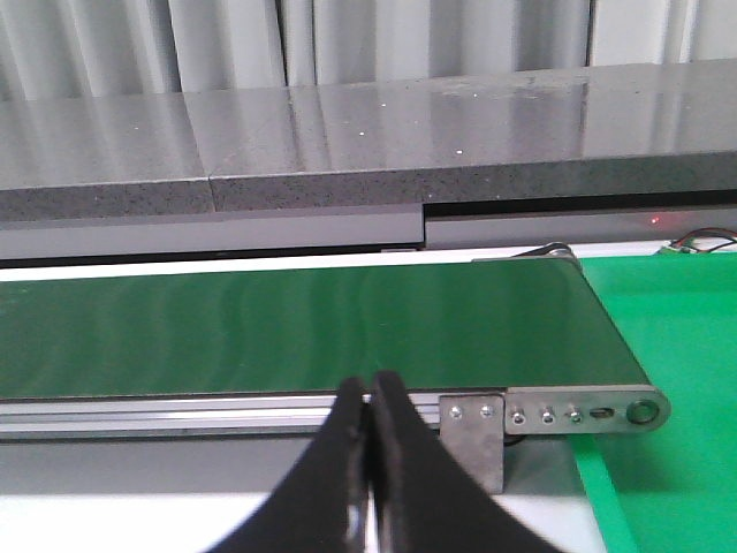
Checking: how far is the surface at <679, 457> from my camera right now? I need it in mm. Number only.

327

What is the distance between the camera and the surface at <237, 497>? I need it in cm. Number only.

33.5

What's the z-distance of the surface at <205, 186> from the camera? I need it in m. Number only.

0.582

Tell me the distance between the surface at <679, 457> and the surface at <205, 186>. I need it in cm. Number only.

47.2

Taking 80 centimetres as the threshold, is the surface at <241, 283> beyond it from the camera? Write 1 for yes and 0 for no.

0

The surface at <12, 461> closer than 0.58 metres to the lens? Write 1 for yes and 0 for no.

1

